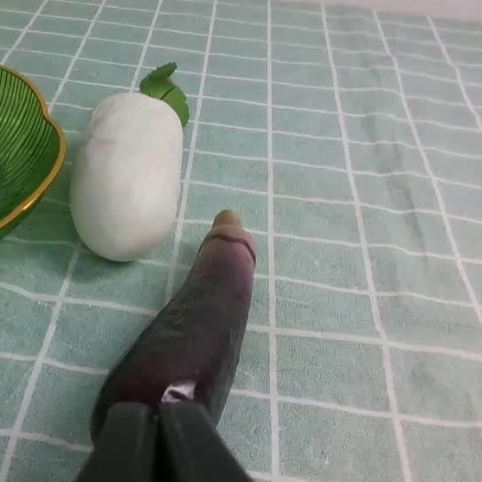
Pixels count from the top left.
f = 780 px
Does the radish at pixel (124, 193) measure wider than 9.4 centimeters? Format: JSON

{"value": false}

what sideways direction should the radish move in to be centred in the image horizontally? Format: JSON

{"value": "right"}

